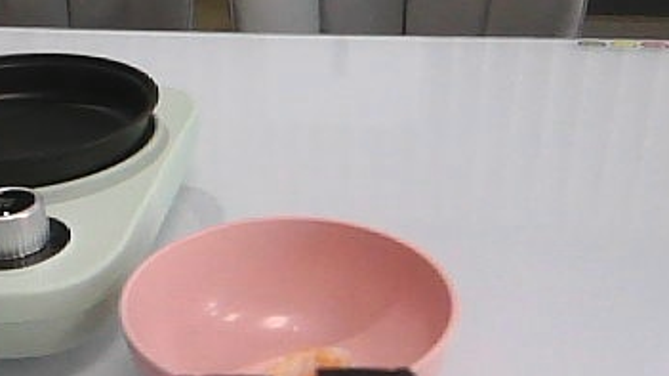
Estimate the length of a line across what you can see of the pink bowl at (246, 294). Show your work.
Actual span ≈ 13.1 cm
Opposite edges: (120, 313), (451, 296)
Apparent span = √((451 - 120)² + (313 - 296)²) = 331 px
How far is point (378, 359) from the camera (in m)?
0.400
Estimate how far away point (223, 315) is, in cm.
41.5
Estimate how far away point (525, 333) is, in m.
0.450
